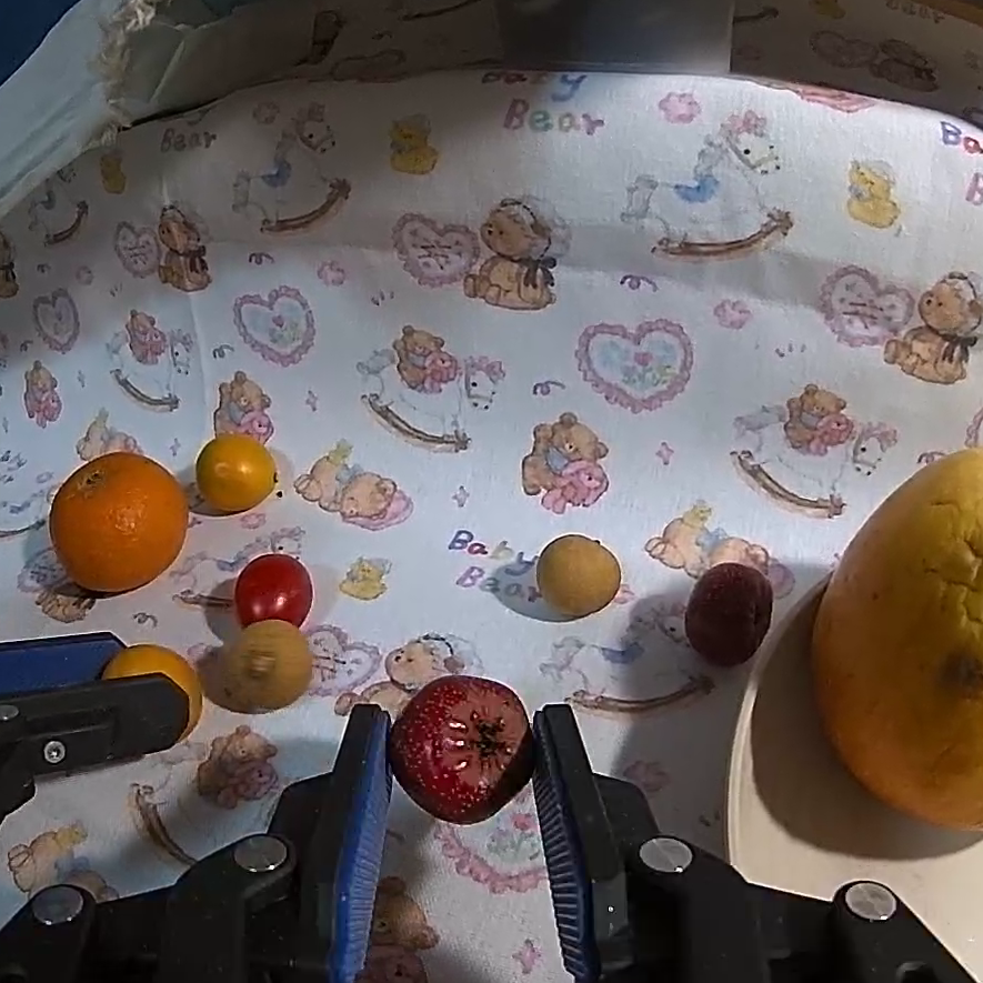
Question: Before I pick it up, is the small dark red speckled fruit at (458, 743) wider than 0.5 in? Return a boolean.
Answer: true

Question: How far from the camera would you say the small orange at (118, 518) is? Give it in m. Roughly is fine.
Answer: about 0.20 m

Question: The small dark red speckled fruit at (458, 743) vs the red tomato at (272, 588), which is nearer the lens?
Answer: the small dark red speckled fruit

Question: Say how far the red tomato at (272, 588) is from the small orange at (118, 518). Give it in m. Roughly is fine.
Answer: about 0.06 m

